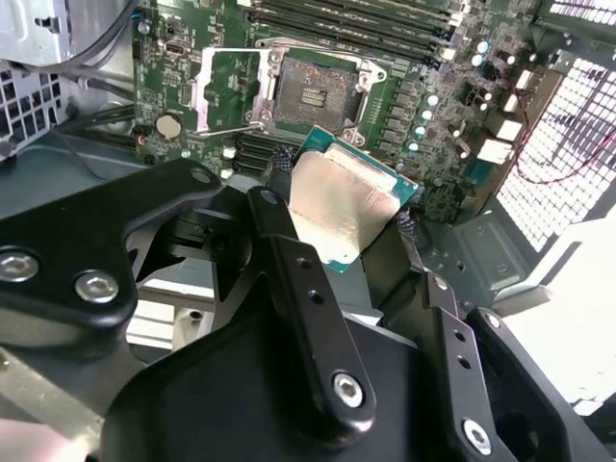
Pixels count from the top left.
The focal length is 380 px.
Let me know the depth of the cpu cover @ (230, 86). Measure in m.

0.304m

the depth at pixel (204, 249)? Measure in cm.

10.5cm

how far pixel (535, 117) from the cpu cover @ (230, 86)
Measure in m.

0.233m

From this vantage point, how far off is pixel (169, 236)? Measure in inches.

3.9in

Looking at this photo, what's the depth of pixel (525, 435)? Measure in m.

0.087m

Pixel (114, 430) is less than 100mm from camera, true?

yes

